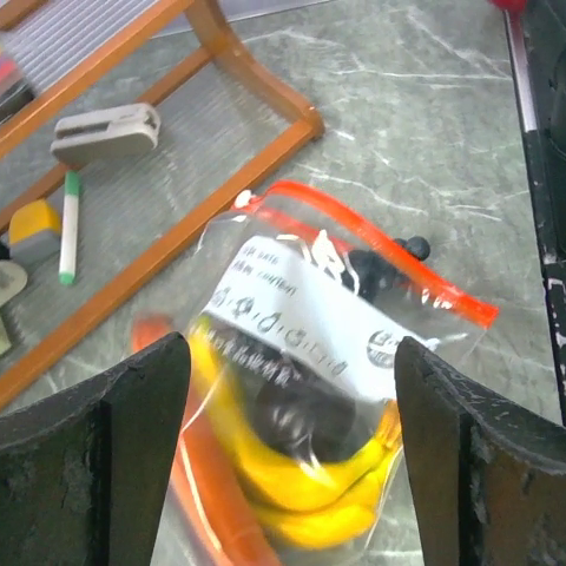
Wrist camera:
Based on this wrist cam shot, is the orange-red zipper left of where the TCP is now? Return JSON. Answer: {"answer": false}
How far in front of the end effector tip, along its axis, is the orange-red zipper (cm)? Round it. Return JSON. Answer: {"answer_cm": 10}
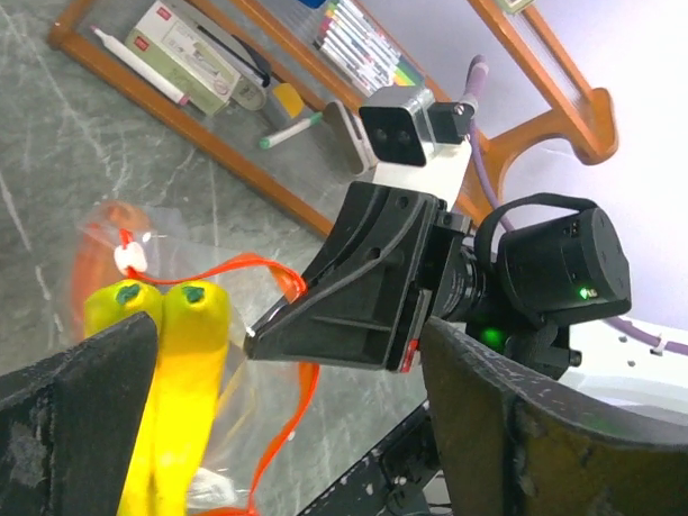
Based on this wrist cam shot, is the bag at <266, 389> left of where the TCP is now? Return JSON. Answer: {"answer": true}
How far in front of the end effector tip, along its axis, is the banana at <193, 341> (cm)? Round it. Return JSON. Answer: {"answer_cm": 2}
